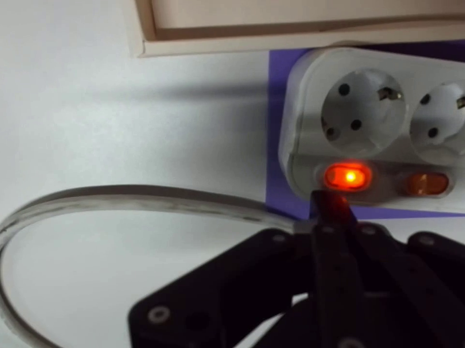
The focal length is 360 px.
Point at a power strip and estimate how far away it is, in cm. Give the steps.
Location: (408, 116)
Opposite edges: (422, 210), (441, 60)
Apparent size = sqrt((441 - 422)^2 + (210 - 60)^2) = 151 px
True size: about 7.4 cm
Depth = focal length * true size / apparent size = 360 * 7.4 / 151 = 17.6 cm
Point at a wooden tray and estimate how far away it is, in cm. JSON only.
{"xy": [176, 27], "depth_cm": 17.2}
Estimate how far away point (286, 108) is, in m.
0.178
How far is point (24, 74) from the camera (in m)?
0.172
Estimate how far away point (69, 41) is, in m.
0.170
